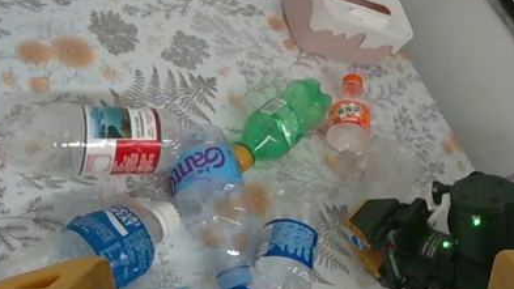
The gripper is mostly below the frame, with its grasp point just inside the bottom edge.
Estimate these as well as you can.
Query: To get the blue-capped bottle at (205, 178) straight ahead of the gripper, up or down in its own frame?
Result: down
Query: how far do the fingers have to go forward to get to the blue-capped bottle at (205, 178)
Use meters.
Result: 0.339 m
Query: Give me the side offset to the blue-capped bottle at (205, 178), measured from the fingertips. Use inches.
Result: left: 3.4 in
